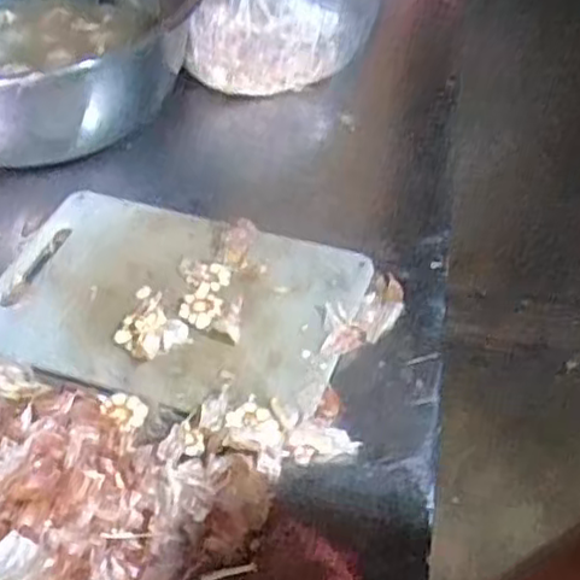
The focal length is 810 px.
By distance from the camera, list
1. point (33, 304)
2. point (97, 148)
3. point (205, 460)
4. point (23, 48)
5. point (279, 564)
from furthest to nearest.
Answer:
1. point (23, 48)
2. point (97, 148)
3. point (33, 304)
4. point (205, 460)
5. point (279, 564)

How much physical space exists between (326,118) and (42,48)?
1.189 feet

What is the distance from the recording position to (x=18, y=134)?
0.835m

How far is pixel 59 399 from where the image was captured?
641 mm

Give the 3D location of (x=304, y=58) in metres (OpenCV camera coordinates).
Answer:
(0.016, -0.287, 1.040)

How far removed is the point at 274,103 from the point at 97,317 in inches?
16.13

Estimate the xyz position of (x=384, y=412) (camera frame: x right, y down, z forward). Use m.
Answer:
(0.081, 0.107, 0.694)

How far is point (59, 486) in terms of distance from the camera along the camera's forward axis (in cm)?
57.8

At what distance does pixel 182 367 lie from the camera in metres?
0.706

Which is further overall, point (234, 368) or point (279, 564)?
point (234, 368)

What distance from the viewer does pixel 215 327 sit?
2.402ft

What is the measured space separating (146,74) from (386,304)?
0.397 m

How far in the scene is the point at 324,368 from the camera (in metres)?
0.719

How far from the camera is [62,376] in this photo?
27.89 inches

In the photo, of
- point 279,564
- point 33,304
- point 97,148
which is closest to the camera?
point 279,564

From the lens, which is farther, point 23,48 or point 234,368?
point 23,48

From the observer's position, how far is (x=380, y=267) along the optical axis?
2.677ft

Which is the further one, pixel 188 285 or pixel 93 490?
pixel 188 285

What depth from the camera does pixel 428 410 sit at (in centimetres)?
69.7

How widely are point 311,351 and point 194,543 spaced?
216 millimetres

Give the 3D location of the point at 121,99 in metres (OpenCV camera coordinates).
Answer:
(-0.184, -0.205, 0.885)

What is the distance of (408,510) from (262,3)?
0.650 metres

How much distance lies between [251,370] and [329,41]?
20.50 inches
